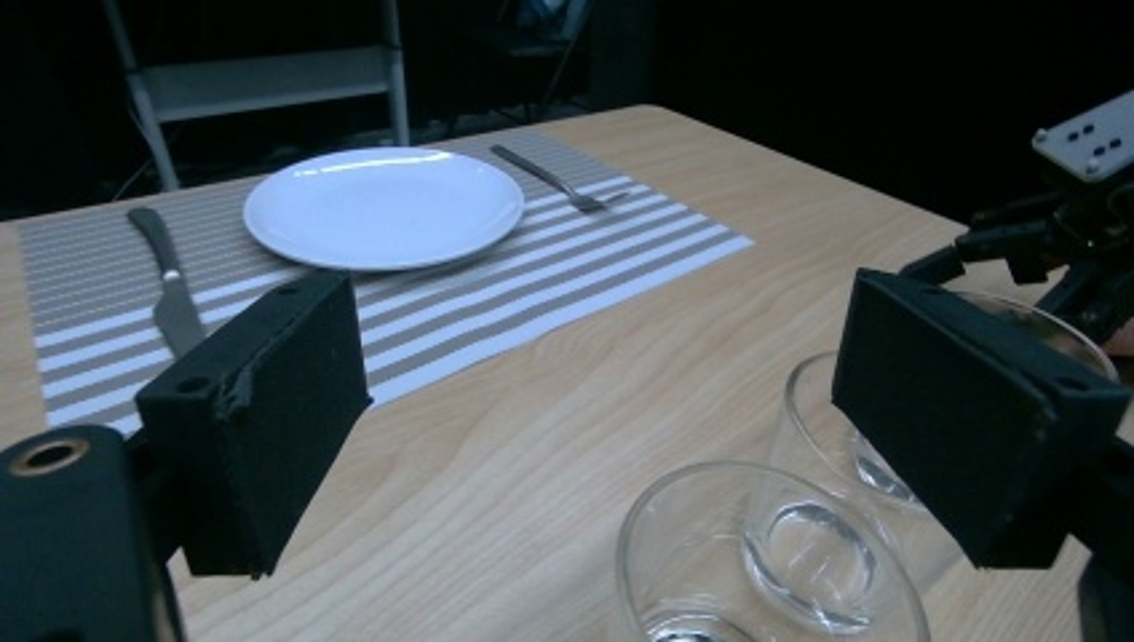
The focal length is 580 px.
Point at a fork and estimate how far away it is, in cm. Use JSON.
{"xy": [589, 204], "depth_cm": 49.2}
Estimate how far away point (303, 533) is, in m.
0.233
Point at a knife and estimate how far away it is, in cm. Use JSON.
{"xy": [175, 311], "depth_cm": 33.4}
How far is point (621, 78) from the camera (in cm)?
145.1
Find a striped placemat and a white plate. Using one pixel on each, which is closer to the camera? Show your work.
Striped placemat: at (450, 314), depth ≈ 35.6 cm
White plate: at (383, 207), depth ≈ 44.9 cm
Compare the depths: 35.6 < 44.9
Answer: striped placemat
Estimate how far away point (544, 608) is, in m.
0.217
